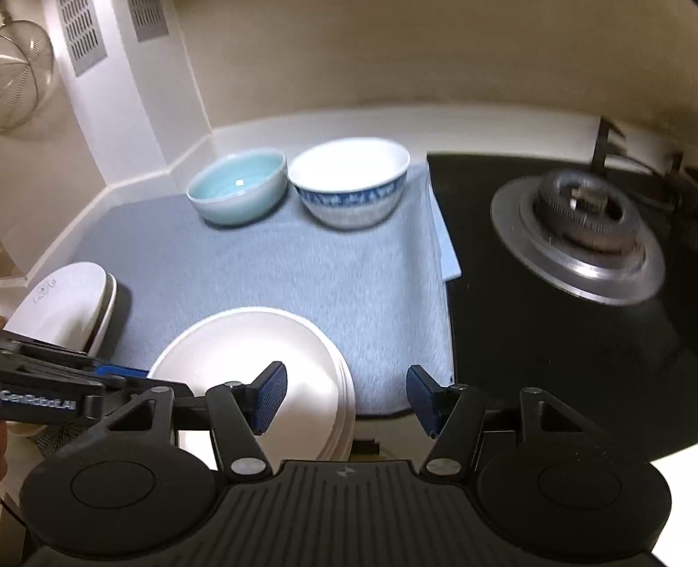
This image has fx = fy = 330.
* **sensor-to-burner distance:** 23.7 centimetres
